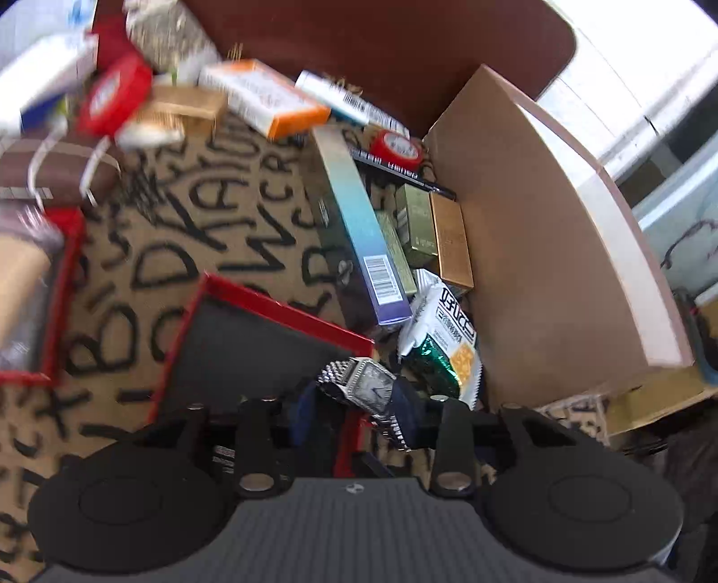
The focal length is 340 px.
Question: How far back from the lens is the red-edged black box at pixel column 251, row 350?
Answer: Around 6.6 in

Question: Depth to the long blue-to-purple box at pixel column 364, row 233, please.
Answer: Around 7.2 in

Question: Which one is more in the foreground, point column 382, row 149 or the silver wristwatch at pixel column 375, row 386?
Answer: The silver wristwatch at pixel column 375, row 386

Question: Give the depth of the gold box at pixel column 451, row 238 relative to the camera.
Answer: Around 9.4 in

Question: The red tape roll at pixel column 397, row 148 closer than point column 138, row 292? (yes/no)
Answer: No

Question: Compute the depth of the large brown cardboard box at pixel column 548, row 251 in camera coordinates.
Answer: Around 7.0 in

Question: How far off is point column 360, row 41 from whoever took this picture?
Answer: Around 9.7 in

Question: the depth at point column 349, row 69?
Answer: Around 10.8 in

